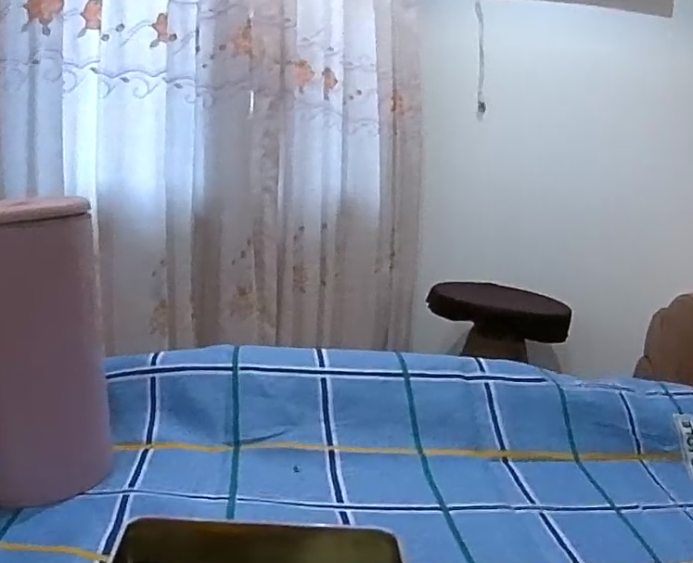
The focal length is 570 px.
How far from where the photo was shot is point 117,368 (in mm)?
495

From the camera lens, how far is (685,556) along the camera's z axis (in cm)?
34.0

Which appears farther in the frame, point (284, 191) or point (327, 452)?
point (284, 191)

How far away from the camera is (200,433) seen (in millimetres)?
457

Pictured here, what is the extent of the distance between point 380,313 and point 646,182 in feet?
4.635

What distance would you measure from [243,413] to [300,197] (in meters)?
1.424

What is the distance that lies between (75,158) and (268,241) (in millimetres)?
689

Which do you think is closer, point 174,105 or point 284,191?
point 174,105

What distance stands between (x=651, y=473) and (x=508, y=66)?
2.458 meters

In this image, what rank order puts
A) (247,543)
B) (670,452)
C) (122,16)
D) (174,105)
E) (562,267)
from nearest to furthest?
(247,543) → (670,452) → (122,16) → (174,105) → (562,267)

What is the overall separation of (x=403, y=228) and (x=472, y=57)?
948mm

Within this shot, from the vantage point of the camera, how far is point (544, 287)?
8.533 feet

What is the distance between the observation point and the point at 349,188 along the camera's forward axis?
87.33 inches

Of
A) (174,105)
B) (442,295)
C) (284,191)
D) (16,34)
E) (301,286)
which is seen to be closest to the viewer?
(16,34)

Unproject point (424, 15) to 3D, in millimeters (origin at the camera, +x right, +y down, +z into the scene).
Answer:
(433, -1360, 2637)

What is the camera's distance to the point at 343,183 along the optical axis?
217.5 centimetres

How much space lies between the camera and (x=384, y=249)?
2.439m

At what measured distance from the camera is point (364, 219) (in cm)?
226.6

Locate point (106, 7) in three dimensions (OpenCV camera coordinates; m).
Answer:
(-0.488, -0.651, 1.098)

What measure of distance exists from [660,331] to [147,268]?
1.765m

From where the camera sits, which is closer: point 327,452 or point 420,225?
point 327,452

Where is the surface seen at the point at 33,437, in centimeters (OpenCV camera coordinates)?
(-21.3, 9.9, 33.4)

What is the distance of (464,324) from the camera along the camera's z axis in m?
2.628
